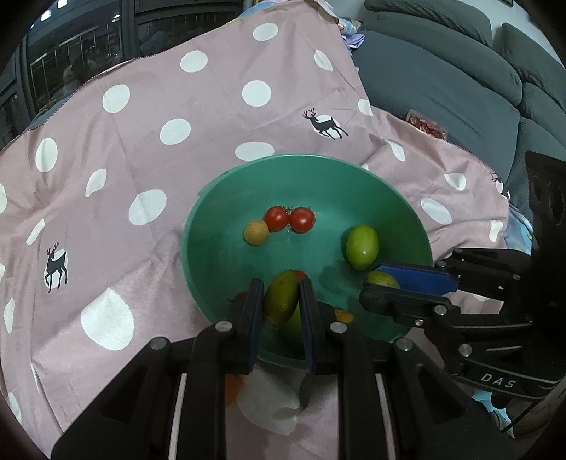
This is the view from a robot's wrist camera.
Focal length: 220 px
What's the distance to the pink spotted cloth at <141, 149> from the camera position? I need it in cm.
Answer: The depth is 34.6 cm.
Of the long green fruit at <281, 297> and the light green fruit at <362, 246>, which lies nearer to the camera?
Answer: The long green fruit is nearer.
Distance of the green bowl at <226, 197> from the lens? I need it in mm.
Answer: Looks like 210 mm.
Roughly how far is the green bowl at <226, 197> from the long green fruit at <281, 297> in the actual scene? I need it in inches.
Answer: Around 5.3 in.
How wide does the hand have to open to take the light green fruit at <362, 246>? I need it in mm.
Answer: Roughly 40 mm.
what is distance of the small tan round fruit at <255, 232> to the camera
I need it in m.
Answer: That's 0.230 m.
